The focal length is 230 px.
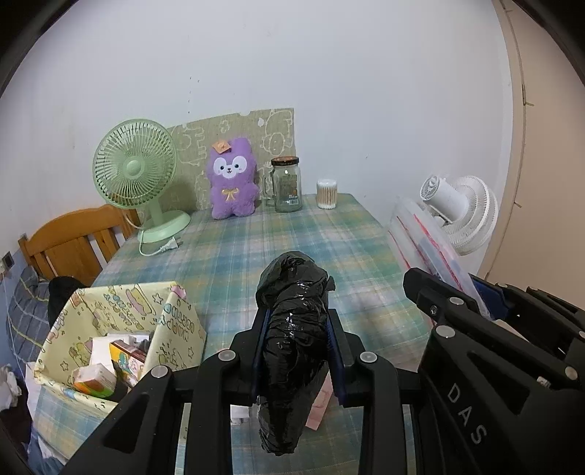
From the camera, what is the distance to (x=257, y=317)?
0.104 m

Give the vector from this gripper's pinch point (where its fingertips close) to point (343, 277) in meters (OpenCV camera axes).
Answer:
(0.078, 0.000, 0.231)

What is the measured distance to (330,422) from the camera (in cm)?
17.6

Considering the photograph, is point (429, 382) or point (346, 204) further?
point (346, 204)

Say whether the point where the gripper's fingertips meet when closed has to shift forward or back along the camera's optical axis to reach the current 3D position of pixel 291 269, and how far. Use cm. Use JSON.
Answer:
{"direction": "back", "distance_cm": 2.4}

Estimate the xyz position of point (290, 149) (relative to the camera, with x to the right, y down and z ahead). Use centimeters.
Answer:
(-1.5, -31.3, 60.9)

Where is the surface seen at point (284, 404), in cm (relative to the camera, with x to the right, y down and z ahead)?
(-0.5, 6.2, 7.9)

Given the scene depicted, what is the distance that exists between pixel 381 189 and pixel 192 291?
66.2 cm

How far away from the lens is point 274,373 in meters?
0.080

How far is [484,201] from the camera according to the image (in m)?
0.485

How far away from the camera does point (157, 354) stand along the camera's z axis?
0.489 ft

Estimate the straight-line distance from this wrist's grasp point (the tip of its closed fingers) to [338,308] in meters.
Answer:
0.190

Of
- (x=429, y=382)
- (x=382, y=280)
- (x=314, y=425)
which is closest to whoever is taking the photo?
(x=429, y=382)

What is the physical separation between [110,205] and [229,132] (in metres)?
0.468

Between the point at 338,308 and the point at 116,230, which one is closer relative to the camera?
the point at 338,308

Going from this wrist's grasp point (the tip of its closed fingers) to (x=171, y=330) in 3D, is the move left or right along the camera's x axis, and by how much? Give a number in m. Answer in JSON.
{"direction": "left", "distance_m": 0.117}

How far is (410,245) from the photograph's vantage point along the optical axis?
0.438 ft

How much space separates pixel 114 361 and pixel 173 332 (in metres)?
0.097

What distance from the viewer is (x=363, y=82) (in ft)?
1.666

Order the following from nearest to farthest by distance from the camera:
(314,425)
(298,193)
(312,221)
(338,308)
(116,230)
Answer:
(314,425) < (338,308) < (312,221) < (298,193) < (116,230)

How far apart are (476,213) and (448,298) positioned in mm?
665

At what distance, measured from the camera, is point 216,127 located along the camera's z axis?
0.539 metres

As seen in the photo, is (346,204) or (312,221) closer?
(312,221)

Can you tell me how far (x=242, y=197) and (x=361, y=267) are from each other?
1.163ft

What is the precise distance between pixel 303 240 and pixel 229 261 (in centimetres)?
15.7

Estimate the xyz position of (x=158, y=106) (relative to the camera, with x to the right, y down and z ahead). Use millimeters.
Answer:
(-400, -437, 458)

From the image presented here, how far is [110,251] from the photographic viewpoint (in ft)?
2.124
